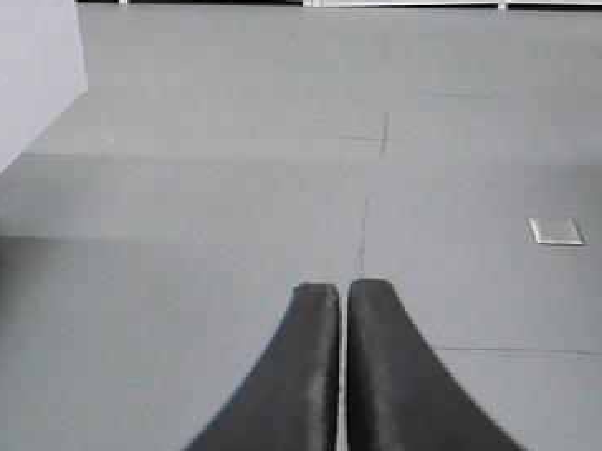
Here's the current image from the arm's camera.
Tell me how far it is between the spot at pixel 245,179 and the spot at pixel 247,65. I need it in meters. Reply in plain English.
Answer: The distance is about 0.97 metres.
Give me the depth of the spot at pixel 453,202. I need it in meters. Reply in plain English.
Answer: Roughly 2.11 metres.
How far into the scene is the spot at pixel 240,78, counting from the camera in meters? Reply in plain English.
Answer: Depth: 2.96 metres.
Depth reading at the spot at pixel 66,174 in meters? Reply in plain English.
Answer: I'd say 2.30 metres.
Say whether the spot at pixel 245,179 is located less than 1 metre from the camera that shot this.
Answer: no
